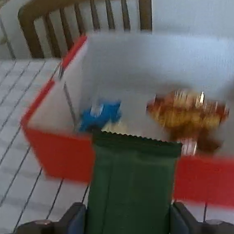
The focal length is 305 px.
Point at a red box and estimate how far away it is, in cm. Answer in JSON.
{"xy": [217, 182], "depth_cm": 30.8}
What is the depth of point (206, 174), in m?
0.302
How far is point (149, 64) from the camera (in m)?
0.477
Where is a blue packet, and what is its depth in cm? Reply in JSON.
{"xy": [101, 113], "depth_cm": 42.3}
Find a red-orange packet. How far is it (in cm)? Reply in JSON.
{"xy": [185, 114], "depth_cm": 38.5}
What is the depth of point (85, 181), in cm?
39.5
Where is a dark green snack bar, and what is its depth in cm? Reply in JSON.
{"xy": [130, 207], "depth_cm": 13.6}
